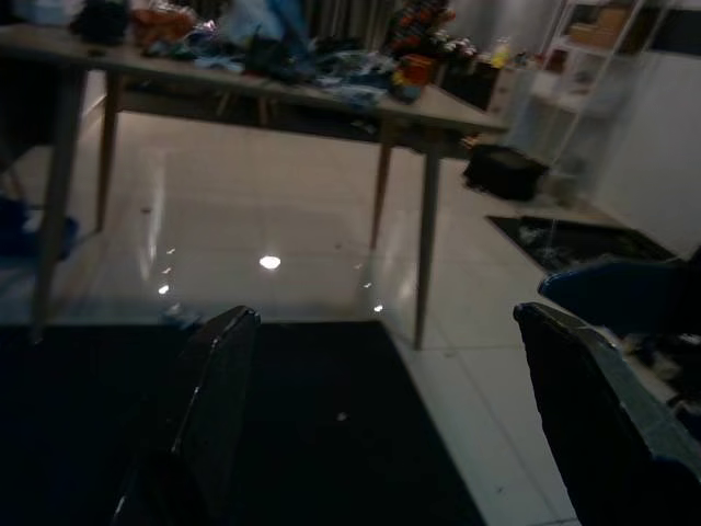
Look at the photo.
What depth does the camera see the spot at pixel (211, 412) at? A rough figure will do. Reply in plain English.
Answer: Around 8 centimetres.
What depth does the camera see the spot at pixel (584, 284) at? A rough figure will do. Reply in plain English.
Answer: Around 22 centimetres.
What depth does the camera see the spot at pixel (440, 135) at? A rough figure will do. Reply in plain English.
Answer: Around 115 centimetres.
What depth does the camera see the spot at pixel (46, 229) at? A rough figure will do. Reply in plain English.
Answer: Around 102 centimetres.
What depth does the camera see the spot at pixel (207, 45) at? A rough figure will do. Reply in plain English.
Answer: Around 105 centimetres.
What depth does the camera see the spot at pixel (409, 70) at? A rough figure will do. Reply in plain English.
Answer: Around 128 centimetres.
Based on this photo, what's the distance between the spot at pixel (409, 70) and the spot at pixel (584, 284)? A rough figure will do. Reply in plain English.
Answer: Just about 120 centimetres.
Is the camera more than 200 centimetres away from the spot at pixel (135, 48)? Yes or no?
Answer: No
